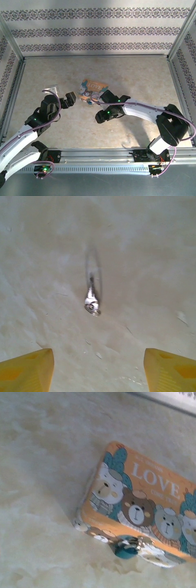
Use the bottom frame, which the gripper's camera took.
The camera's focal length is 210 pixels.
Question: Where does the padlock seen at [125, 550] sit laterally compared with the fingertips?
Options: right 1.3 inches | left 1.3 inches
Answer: right 1.3 inches

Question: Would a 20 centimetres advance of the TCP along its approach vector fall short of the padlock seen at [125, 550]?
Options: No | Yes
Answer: No

